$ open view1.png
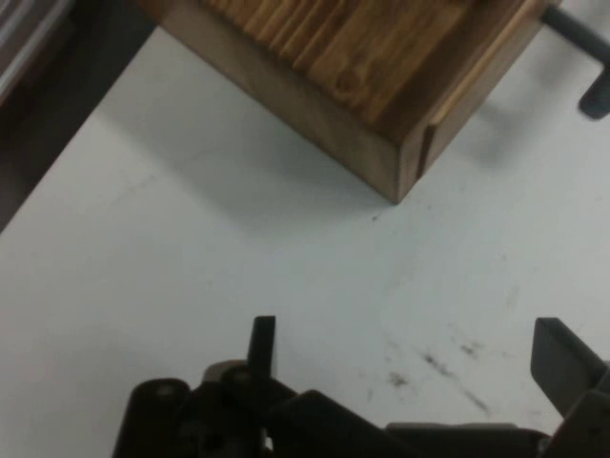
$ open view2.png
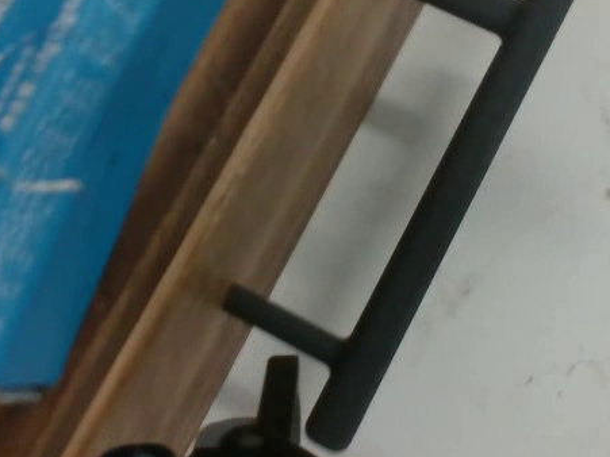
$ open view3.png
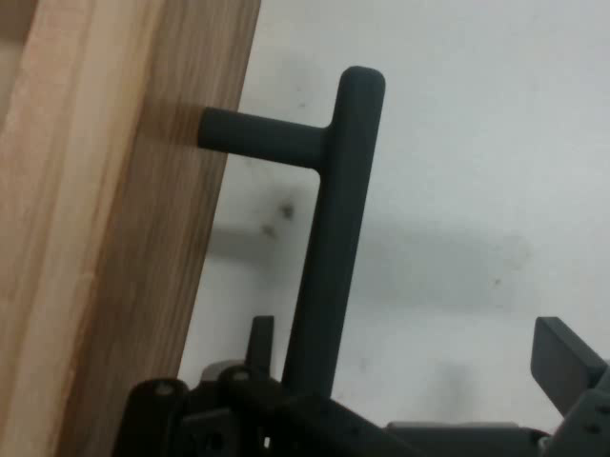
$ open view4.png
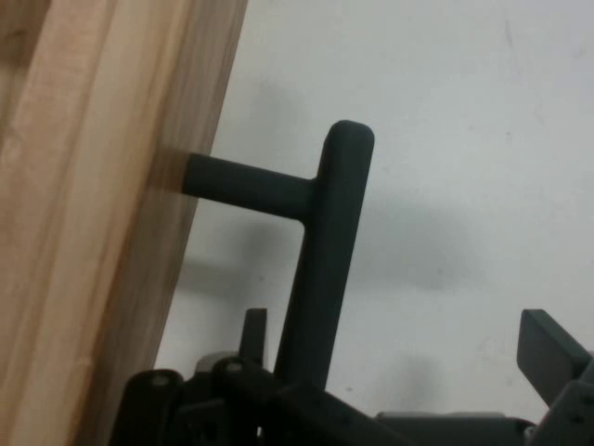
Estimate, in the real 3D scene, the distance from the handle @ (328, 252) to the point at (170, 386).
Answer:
approximately 2.4 inches
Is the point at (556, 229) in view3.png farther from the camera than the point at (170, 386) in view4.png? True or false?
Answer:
true
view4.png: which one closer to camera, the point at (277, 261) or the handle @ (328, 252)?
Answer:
the handle @ (328, 252)
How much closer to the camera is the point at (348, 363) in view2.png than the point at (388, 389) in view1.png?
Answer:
4.1 inches
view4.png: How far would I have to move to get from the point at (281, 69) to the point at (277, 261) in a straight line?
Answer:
approximately 3.5 inches
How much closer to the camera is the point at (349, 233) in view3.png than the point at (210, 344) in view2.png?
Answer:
3.7 inches
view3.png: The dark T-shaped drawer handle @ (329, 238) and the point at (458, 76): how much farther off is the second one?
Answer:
approximately 3.9 inches
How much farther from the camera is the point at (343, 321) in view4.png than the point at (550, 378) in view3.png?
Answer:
3.3 inches
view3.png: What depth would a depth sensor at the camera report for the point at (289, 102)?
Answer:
approximately 10.1 inches
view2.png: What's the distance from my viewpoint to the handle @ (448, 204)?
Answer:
approximately 9.6 inches
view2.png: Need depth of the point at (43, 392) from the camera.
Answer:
approximately 7.0 inches
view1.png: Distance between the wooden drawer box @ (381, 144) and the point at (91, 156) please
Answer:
approximately 9.1 inches
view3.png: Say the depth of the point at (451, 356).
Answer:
approximately 9.3 inches
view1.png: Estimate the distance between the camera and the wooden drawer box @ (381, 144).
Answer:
approximately 9.3 inches
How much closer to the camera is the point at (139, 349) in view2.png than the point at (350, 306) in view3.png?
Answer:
1.9 inches
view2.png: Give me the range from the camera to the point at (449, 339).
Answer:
approximately 12.5 inches
